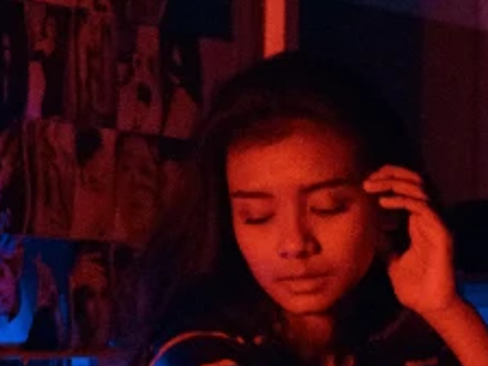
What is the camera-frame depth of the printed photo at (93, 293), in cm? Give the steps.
Edges: (88, 247), (92, 352)
Real size across the view ≈ 12.5 cm
Size in pixels = √((92 - 88)² + (352 - 247)²) = 105 px
Focal length ≈ 2200 px
Distance from the camera = focal length · real size / size in pixels = 2200 · 12.5 / 105 = 261.9 cm
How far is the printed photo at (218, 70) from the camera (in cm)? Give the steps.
Edges: (200, 37), (204, 103)
Real size across the view ≈ 8.5 cm
Size in pixels = √((204 - 200)² + (103 - 37)²) = 66 px
Distance from the camera = focal length · real size / size in pixels = 2200 · 8.5 / 66 = 283.3 cm
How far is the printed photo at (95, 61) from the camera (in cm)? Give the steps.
Edges: (95, 11), (95, 128)
Real size across the view ≈ 13.8 cm
Size in pixels = 128 - 11 = 117 px
Distance from the camera = focal length · real size / size in pixels = 2200 · 13.8 / 117 = 259.5 cm
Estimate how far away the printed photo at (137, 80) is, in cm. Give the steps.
Edges: (140, 25), (140, 133)
Real size across the view ≈ 13.2 cm
Size in pixels = 133 - 25 = 108 px
Distance from the camera = focal length · real size / size in pixels = 2200 · 13.2 / 108 = 268.9 cm
